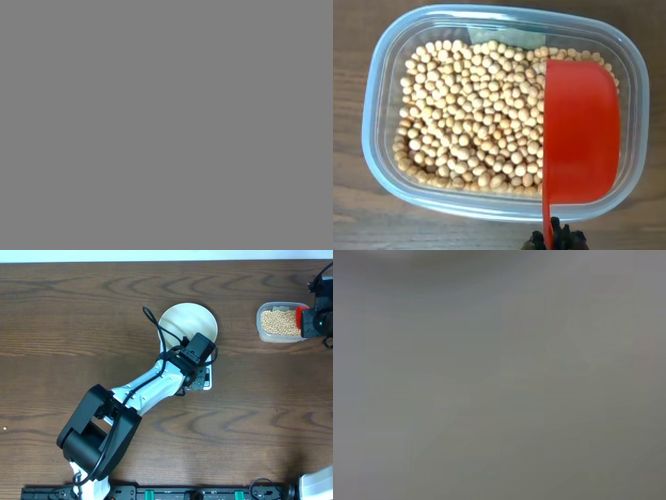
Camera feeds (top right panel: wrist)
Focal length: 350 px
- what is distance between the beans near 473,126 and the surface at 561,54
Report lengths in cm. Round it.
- 7 centimeters.
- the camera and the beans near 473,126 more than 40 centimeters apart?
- No.
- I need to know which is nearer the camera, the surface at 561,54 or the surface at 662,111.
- The surface at 561,54.
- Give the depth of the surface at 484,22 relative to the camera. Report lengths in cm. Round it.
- 21 centimeters.
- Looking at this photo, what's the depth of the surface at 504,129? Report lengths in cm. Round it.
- 21 centimeters.
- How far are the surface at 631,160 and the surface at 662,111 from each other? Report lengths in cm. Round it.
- 9 centimeters.
